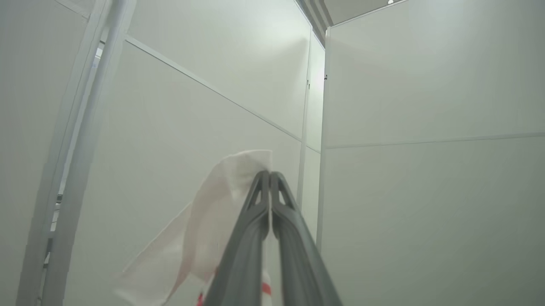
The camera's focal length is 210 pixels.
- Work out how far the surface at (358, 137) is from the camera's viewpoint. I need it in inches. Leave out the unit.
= 31.7
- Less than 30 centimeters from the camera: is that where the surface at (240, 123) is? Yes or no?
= No
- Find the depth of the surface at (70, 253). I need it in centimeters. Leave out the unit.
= 38.8
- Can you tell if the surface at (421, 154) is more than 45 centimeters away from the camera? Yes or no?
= Yes
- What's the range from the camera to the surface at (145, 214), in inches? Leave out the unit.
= 19.5
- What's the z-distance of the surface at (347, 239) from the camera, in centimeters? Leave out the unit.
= 76.1
